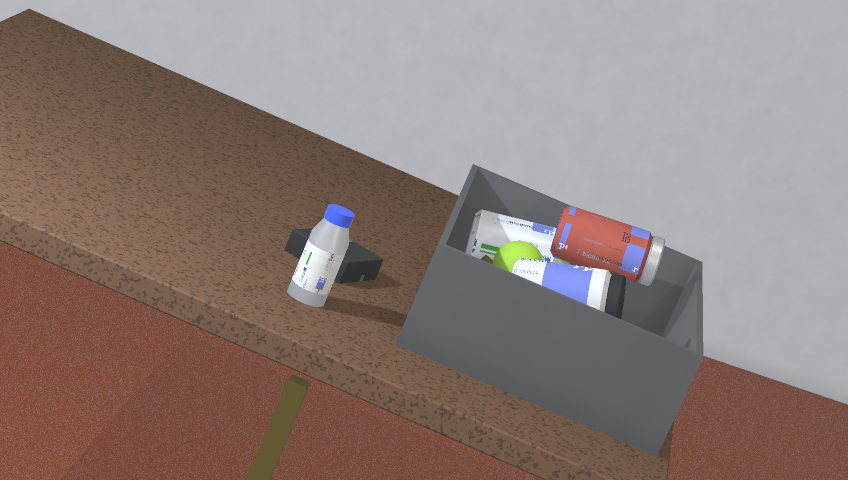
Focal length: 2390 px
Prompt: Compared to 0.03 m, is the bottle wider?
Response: Yes

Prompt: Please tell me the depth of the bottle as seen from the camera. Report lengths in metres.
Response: Approx. 2.51 m

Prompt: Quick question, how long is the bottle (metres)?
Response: Approx. 0.11 m

